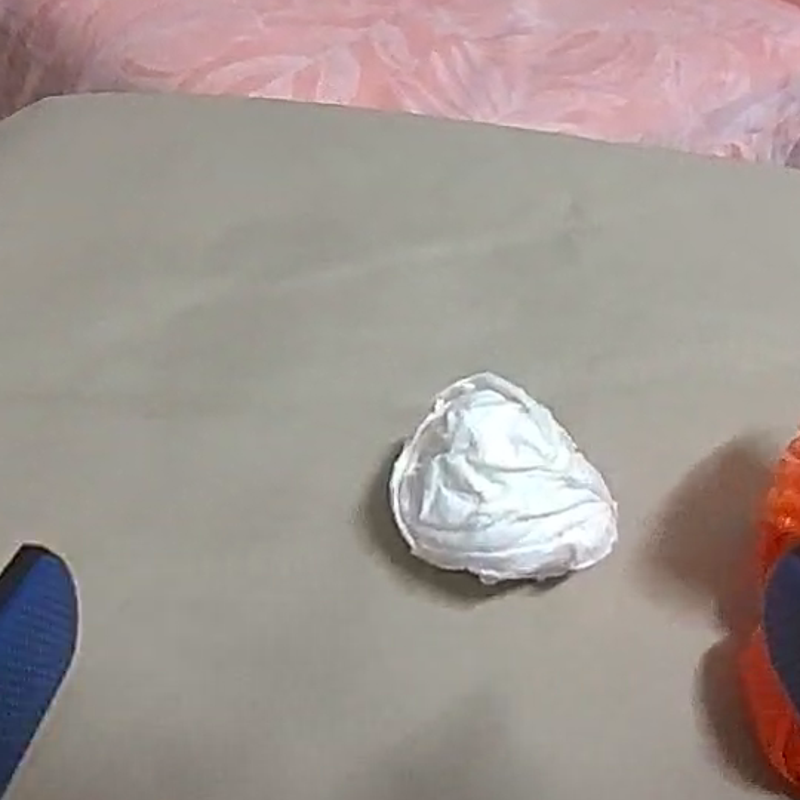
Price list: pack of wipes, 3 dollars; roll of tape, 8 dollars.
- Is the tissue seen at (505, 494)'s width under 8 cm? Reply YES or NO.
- YES.
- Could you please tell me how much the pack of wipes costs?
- The pack of wipes costs 3 dollars.
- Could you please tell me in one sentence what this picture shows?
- The picture shows a crumpled white item, like a wadded tissue or cloth, lying on a greyish-beige surface between two blue gripper fingers.
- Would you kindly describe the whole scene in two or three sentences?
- A crumpled white item rests on a plain greyish-beige surface, with a bright orange object partly in view at the right edge. Pink patterned material can be seen behind the surface. The tips of two blue gripper fingers appear at the left and right sides.
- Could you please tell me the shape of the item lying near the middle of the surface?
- It is roughly a triangle with rounded corners.
